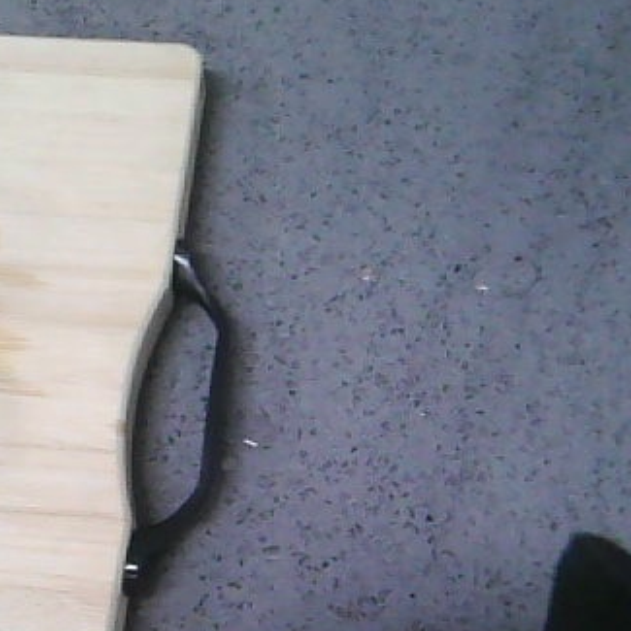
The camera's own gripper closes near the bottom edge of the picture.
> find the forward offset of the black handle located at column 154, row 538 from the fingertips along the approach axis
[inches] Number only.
5.2
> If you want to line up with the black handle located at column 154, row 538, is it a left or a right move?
left
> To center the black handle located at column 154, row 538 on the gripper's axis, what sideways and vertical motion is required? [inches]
left by 1.0, down by 2.8
